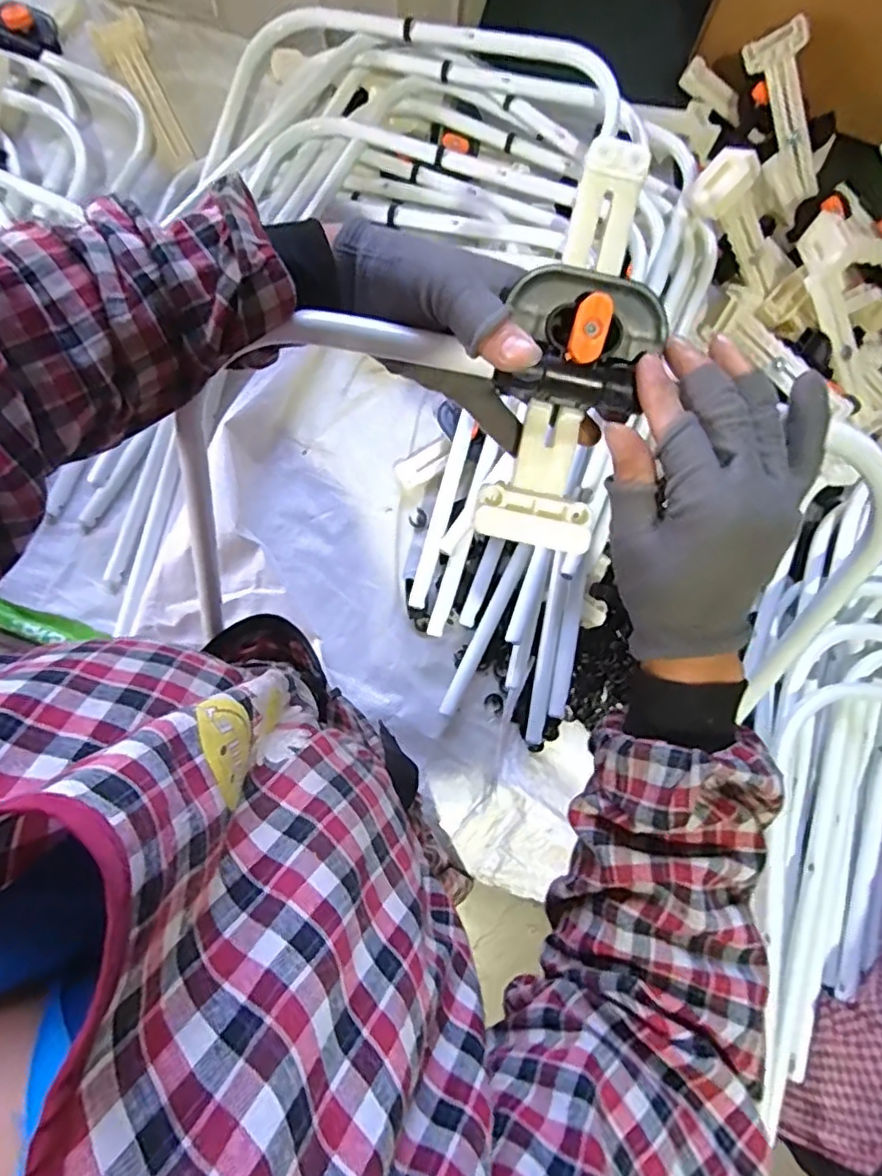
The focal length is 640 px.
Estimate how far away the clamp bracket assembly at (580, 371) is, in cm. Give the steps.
Edge pixels: (622, 139), (536, 548)
Real size: about 20.9 cm
Size in pixels = sqrt((622 - 536)^2 + (548 - 139)^2) = 418 px
Distance from the camera = focal length * real size / size in pixels = 640 * 20.9 / 418 = 32.0 cm
